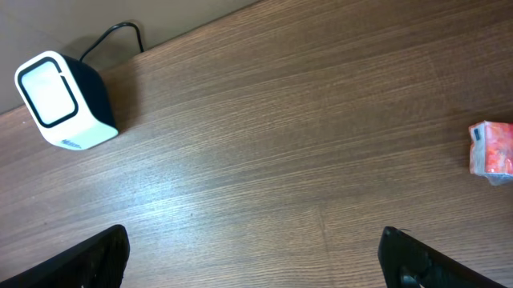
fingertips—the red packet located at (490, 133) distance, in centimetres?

I'd put it at 28.0 centimetres.

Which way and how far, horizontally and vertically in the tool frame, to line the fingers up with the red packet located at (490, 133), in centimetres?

You'd move 22.8 centimetres right and 2.3 centimetres down.

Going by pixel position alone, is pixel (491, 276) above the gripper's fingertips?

No.

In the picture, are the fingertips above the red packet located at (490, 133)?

No.

